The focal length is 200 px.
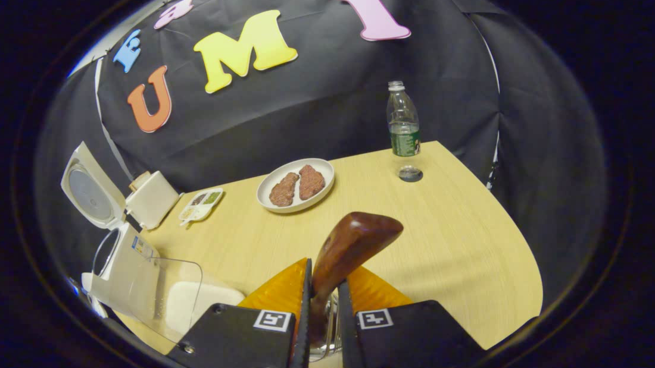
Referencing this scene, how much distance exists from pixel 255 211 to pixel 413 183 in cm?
36.3

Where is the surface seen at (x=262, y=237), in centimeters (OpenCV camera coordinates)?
(-12.7, 12.0, 34.9)

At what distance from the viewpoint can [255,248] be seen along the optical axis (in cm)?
32.9

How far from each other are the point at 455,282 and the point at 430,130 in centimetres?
57.9

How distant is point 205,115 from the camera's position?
1.856 ft

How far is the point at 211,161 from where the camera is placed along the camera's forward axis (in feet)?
2.170

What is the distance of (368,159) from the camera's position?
49.5cm

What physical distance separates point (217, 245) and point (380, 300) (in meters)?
0.400

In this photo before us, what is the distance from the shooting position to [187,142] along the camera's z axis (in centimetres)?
61.0

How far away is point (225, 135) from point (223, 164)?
0.438 ft

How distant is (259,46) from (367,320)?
74.8 centimetres

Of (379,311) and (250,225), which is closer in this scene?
(379,311)

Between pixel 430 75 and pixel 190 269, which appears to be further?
pixel 430 75

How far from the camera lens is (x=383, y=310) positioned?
2.56 inches

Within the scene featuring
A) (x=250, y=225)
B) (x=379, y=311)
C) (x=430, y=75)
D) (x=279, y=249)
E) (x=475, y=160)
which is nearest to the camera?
(x=379, y=311)

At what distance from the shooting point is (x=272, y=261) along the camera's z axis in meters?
0.291

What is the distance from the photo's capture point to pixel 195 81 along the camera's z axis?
1.607ft

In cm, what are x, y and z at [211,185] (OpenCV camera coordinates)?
(-50.1, 0.5, 71.6)

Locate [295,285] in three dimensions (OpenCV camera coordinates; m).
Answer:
(-0.019, 0.071, 0.101)

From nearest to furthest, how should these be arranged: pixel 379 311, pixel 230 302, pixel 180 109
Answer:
pixel 379 311
pixel 230 302
pixel 180 109

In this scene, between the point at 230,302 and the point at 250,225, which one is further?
the point at 250,225

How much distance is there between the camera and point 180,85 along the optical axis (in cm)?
48.2

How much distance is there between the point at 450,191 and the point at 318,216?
265 millimetres
